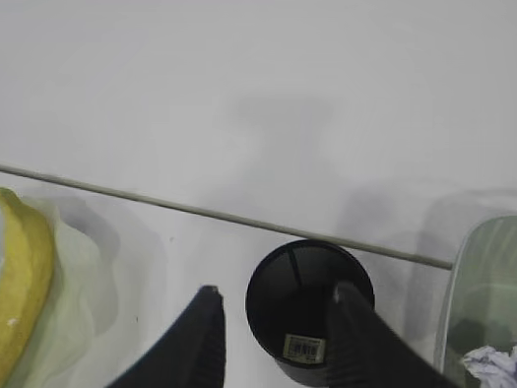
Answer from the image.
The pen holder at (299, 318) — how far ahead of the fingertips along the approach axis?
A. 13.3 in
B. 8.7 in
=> B.
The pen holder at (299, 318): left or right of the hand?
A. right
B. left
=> A.
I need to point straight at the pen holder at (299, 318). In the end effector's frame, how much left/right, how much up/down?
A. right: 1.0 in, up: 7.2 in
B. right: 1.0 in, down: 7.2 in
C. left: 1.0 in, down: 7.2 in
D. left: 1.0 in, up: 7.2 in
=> B.
